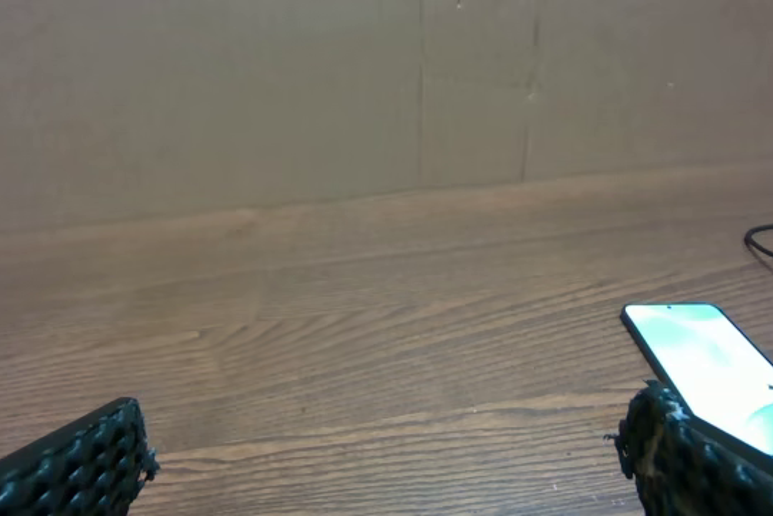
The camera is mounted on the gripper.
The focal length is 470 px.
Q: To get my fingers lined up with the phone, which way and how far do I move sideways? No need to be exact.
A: right: 23 cm
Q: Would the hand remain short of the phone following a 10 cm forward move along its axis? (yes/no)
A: yes
